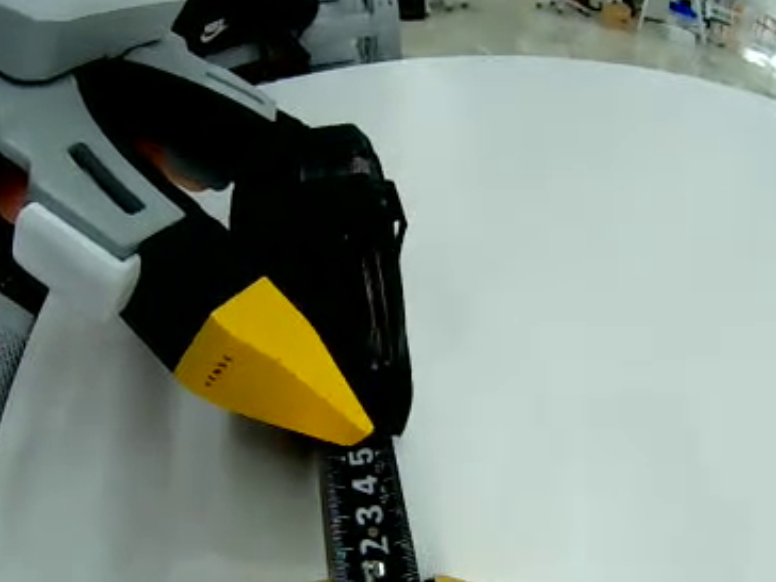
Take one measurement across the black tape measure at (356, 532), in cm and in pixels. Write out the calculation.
Real size ≈ 2.2 cm
Edge pixels: (326, 539), (408, 522)
Size in pixels = sqrt((408 - 326)^2 + (539 - 522)^2) = 84 px
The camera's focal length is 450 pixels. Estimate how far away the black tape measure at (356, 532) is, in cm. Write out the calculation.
Distance = focal length * real size / size in pixels = 450 * 2.2 / 84 = 11.8 cm
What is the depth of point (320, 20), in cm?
77.2
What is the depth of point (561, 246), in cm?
19.5
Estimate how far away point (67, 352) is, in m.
0.193
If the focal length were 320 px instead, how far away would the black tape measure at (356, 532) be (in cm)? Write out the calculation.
Distance = focal length * real size / size in pixels = 320 * 2.2 / 84 = 8.4 cm
